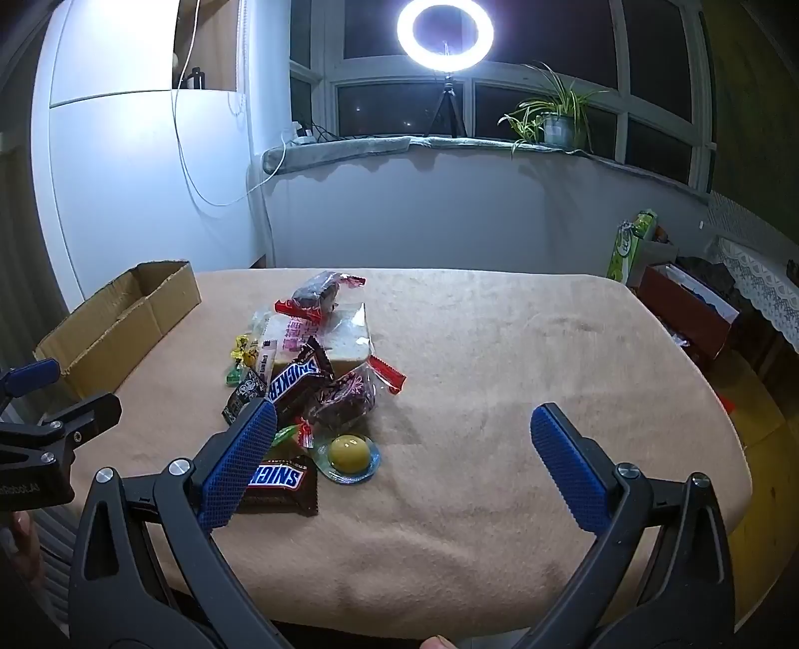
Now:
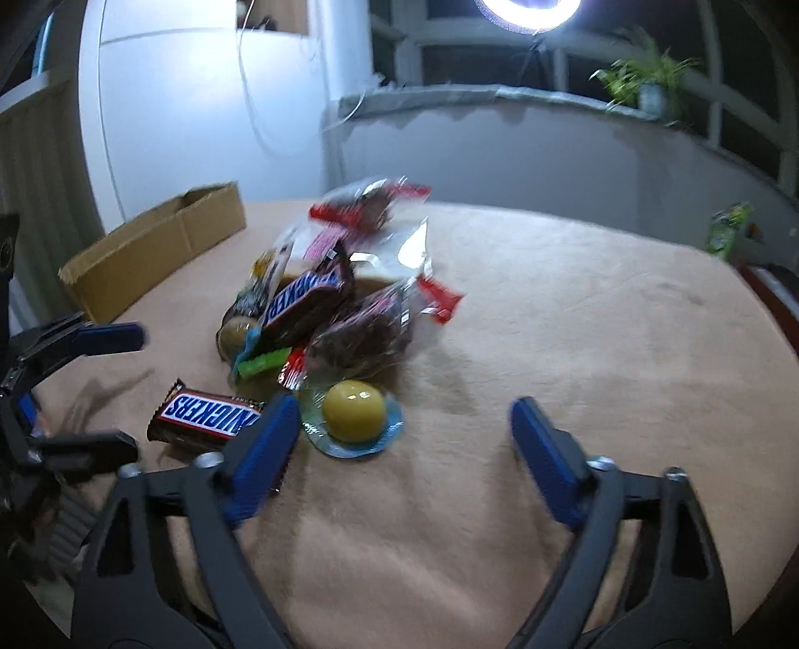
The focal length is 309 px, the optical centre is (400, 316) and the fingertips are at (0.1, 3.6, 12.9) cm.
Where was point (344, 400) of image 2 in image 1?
[343, 448]
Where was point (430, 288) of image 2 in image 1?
[381, 368]
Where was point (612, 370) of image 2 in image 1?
[513, 398]
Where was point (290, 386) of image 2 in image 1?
[306, 446]
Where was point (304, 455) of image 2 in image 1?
[325, 487]
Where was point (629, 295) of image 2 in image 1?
[529, 336]
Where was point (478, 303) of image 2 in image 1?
[410, 364]
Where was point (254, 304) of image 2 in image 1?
[255, 389]
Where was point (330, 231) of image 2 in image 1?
[297, 321]
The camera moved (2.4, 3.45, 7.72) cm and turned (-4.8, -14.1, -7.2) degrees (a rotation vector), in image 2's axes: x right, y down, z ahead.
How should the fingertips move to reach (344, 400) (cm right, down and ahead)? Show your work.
Match in image 1: (343, 448)
Lens distortion: too large to triangulate
Depth by eye: about 11.9 cm
Right of the camera: about -2.3 cm
Down from the camera: about 3.4 cm
Offset = (right, down, depth) - fingertips = (-2.3, 3.4, 11.9) - (0.1, 3.6, 12.9) = (-2.4, -0.2, -1.0) cm
If I closed now, would that point be between the fingertips? maybe
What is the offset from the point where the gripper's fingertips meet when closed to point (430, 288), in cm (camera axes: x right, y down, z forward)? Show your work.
Match in image 1: (381, 368)
Lens distortion: small
Without the rotation = (381, 368) rotated by (4.8, 14.1, 7.2) degrees = (453, 344)
Parallax in y = 344 - 288 = 56 px
Pixels from centre = 344 - 316 = 28 px
Depth = (focal length * move down - pixels from centre * move ahead) / parallax = (309 * 3.45 - 28 * 7.72) / 56 = (1066.05 - 216.16) / 56 = 849.89 / 56 = 15.2 cm
Right of the camera = (x - centre x) * depth / focal length = (430 - 400) * 15.2 / 309 = 1.5 cm
Down from the camera = (y - centre y) * depth / focal length = (288 - 316) * 15.2 / 309 = -1.4 cm
Offset = (right, down, depth) - fingertips = (1.5, -1.4, 15.2) - (0.1, 3.6, 12.9) = (1.4, -5.0, 2.3) cm
If I closed now, would that point be between the fingertips? no
